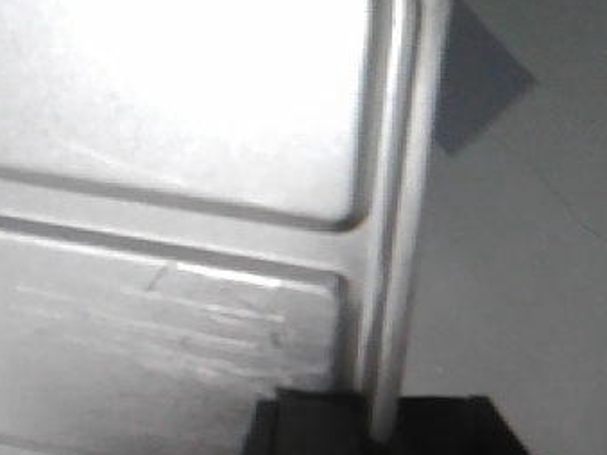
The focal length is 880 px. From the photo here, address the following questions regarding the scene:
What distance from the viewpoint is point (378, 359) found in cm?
11.4

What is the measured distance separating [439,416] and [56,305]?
0.058 m

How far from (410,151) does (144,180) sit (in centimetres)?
3.5

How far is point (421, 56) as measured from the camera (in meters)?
0.106

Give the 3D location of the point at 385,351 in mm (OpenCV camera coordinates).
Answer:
(11, 16, 113)

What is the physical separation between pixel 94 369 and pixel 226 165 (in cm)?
3.8

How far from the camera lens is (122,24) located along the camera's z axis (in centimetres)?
11.7

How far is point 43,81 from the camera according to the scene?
12.0cm

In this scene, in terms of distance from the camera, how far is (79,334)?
0.430 ft

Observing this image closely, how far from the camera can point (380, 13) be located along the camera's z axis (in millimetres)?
107

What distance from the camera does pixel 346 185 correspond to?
0.116 metres

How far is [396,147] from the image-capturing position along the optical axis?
0.111 m

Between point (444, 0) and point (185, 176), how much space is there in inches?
1.63

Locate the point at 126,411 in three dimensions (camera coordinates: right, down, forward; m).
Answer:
(-0.026, 0.027, 0.135)

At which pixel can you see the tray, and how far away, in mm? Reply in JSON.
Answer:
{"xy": [58, 90], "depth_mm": 121}
